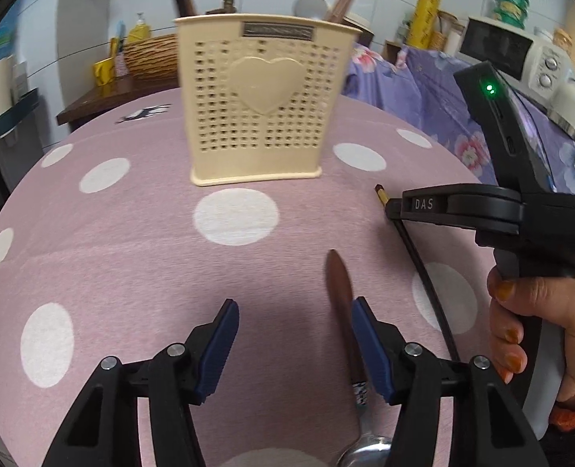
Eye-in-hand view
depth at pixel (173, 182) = 9 in.
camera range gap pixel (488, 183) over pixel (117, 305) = 14 in.
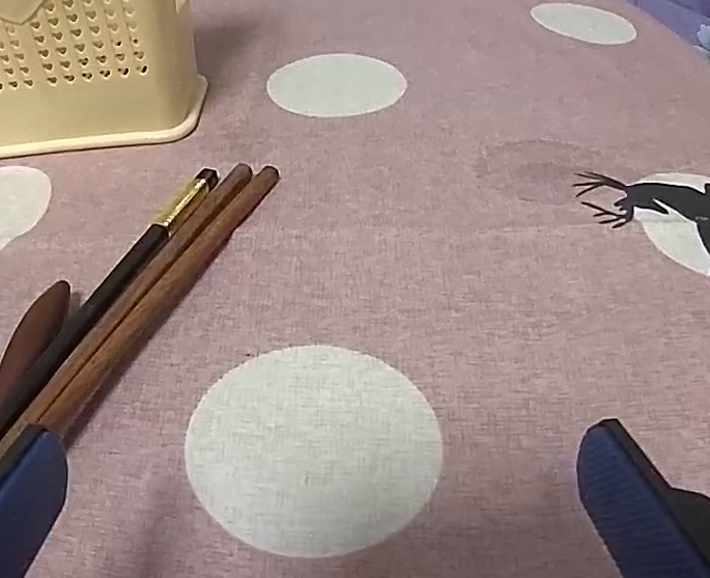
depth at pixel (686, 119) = 11 in.
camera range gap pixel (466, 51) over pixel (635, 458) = 10 in.
